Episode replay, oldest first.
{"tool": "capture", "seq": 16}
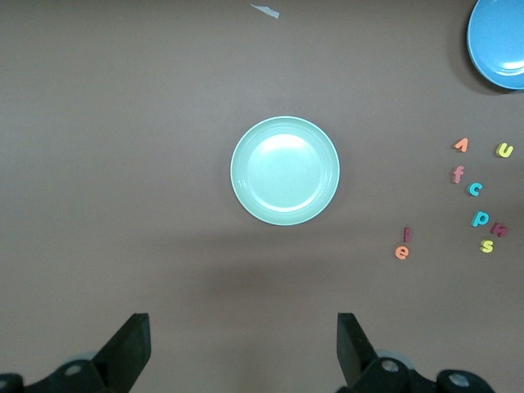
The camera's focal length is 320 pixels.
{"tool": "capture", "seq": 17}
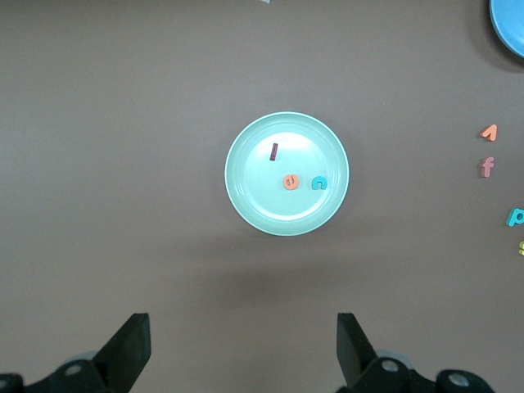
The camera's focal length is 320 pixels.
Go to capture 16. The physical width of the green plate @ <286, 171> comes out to 20.0 cm.
